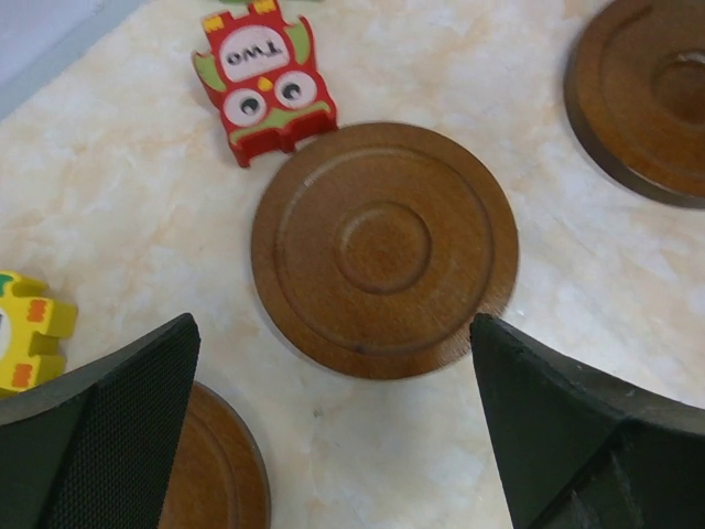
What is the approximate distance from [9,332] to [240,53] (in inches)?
5.88

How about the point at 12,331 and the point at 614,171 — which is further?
the point at 614,171

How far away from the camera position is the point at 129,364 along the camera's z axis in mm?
99

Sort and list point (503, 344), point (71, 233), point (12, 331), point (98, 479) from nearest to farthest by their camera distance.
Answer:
point (98, 479) < point (503, 344) < point (12, 331) < point (71, 233)

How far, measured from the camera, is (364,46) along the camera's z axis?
229mm

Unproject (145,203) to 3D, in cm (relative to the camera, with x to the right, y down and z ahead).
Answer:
(-9.3, -2.8, 21.1)

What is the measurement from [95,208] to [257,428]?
0.400ft

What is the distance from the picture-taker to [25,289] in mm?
189

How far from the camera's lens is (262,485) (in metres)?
0.178

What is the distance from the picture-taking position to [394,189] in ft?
0.664

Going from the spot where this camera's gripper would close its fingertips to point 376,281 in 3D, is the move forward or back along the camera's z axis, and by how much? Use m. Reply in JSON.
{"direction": "forward", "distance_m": 0.045}

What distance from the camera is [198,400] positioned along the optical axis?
0.183 meters

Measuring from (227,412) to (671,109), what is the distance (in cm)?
22.9

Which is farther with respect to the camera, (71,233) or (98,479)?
(71,233)

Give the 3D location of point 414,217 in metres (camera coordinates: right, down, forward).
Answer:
(0.026, -0.020, 0.201)

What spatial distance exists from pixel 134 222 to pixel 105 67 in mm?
84

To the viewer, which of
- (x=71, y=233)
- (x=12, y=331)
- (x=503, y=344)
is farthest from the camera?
(x=71, y=233)

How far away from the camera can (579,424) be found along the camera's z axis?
8.4 cm

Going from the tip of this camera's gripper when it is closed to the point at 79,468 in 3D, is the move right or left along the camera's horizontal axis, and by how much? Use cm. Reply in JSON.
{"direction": "left", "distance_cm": 4.1}

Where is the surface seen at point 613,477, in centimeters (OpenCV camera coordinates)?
(4.0, 3.3, 7.5)

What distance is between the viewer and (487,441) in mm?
187

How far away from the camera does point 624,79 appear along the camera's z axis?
215 millimetres

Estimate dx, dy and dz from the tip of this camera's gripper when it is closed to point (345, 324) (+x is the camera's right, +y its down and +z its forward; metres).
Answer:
(0.003, 0.004, 0.040)

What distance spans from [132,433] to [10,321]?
119 millimetres

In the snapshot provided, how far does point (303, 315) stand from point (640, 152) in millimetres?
159

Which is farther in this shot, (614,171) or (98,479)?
(614,171)

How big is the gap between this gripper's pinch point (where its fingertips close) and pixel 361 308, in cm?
4.3
